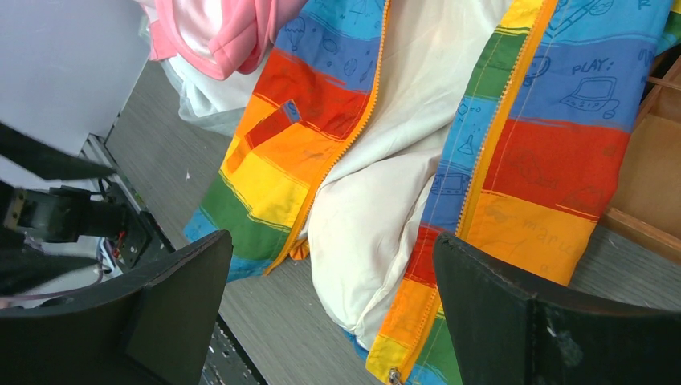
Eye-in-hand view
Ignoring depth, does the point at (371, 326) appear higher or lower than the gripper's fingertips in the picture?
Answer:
The point at (371, 326) is lower in the picture.
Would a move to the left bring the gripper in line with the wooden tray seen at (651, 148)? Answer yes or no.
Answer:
no
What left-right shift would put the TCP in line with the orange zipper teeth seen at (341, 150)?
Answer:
The side-to-side move that centers the gripper on the orange zipper teeth seen at (341, 150) is 0.3in right.
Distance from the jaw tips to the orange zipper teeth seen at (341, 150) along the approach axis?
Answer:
The approach depth from the fingertips to the orange zipper teeth seen at (341, 150) is about 6.3in.
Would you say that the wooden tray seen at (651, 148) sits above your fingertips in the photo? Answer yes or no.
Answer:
Yes.
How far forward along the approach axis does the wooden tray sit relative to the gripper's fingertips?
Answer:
The forward distance from the fingertips along the approach axis to the wooden tray is 4.1in.
